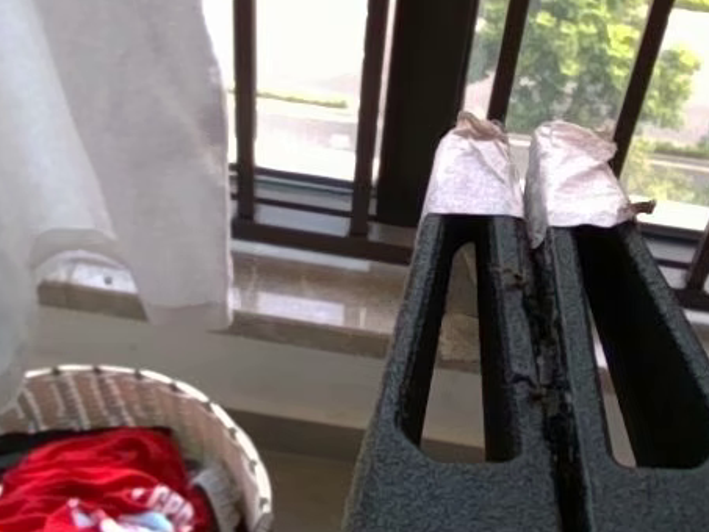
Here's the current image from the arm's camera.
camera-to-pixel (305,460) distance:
139 centimeters
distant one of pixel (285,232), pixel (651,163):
Pixel (285,232)
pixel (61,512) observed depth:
84 centimeters
